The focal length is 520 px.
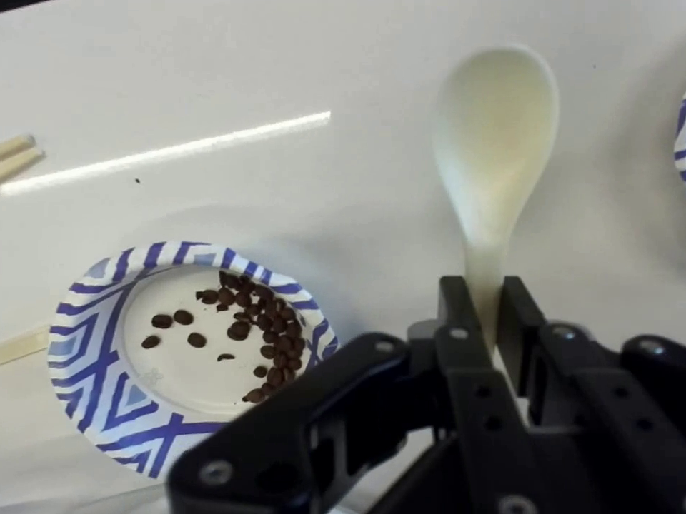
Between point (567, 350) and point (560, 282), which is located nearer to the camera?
point (567, 350)

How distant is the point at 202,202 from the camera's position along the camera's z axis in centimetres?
27.2

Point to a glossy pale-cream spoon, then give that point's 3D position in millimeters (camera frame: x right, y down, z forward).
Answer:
[501,121], at (46, -40, 150)

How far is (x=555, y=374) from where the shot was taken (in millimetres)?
109

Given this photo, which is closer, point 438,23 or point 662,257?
point 438,23

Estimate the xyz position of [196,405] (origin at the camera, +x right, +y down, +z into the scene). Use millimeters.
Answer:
(-87, 89, 321)

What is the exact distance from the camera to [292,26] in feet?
0.78

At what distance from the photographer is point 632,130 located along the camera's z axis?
0.25 m

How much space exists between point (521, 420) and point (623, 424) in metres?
0.02

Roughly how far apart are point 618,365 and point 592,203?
0.17m

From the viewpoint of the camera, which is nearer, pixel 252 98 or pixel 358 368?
pixel 358 368

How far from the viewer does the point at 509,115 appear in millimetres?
149

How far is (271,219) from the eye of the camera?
274 mm

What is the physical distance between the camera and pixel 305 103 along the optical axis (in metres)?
0.25

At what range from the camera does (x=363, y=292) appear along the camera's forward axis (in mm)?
289

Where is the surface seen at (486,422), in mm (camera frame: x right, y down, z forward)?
(25, 28, 87)

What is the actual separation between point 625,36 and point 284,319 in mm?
220

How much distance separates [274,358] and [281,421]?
0.21 m
